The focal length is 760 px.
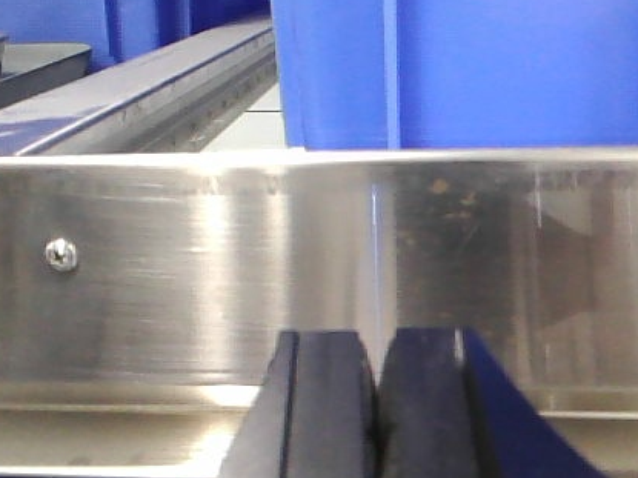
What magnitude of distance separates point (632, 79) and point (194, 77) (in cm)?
22.0

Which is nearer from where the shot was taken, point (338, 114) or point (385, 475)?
point (385, 475)

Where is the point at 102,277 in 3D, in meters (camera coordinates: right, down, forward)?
(-0.057, 0.010, 0.207)

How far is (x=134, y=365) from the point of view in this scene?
0.697ft

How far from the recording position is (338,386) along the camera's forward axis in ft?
0.32

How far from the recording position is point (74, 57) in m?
0.41

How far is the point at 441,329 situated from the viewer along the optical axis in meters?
0.11

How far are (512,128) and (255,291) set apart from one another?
3.11 inches

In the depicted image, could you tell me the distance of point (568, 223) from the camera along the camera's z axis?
20.2 cm

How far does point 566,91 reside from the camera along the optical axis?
0.19 metres

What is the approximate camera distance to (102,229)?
0.20m

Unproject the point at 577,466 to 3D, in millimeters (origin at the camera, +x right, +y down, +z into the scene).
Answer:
(27, 23, 79)

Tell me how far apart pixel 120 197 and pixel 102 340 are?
0.04 m

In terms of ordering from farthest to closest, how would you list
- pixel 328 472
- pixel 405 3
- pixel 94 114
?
pixel 94 114
pixel 405 3
pixel 328 472

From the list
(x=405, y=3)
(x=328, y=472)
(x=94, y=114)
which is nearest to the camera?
(x=328, y=472)

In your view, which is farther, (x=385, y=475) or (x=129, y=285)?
(x=129, y=285)

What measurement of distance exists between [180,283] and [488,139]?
0.292 ft

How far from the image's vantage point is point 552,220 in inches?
7.99

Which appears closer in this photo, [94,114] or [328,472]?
[328,472]

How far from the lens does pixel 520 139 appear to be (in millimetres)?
194

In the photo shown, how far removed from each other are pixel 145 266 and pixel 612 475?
0.429 ft

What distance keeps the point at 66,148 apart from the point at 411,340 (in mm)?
154

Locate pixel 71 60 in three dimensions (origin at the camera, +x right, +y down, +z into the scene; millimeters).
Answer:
(-131, -95, 410)
